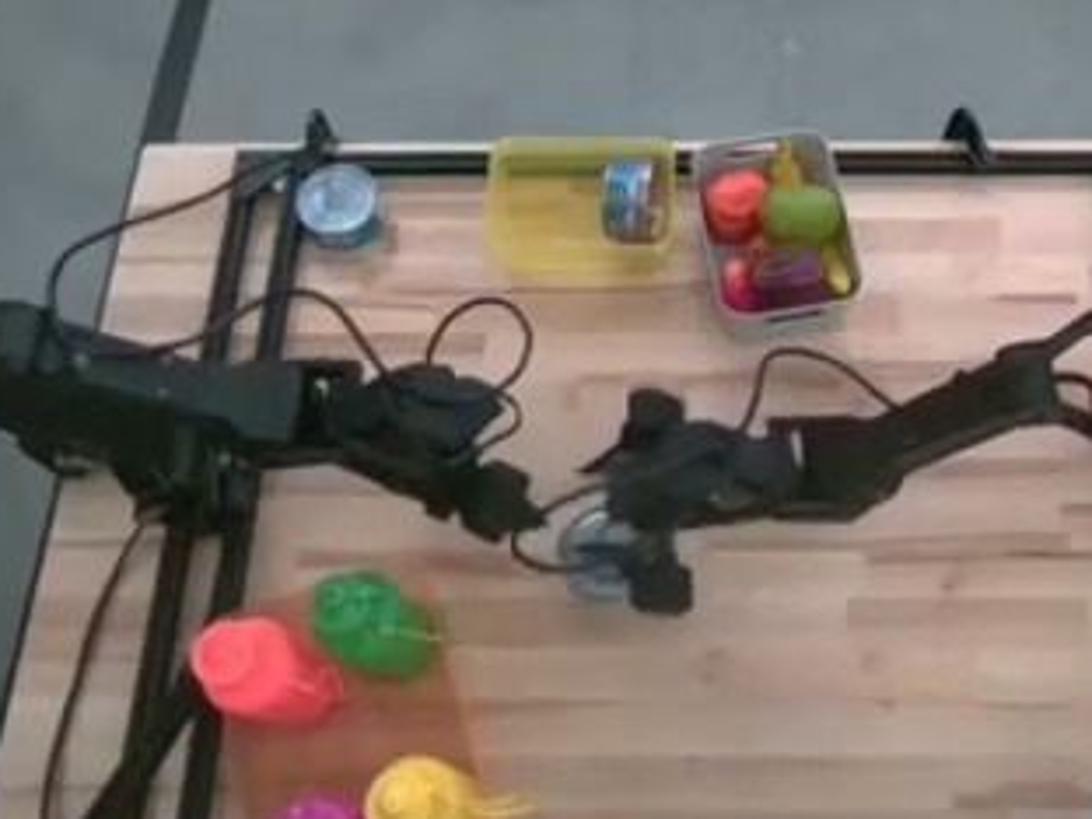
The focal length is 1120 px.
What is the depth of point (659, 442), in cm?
96.1
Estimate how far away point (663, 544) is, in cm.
93.2
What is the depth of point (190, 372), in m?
0.785
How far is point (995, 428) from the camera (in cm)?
75.9
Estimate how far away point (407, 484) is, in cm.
90.0
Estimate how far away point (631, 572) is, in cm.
91.0
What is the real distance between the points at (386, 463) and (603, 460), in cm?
19.1
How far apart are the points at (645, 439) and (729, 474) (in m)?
0.153
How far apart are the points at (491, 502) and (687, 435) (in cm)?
16.5
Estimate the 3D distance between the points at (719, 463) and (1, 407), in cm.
50.1
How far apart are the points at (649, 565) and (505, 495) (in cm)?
13.2
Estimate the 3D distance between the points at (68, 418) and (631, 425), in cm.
42.9
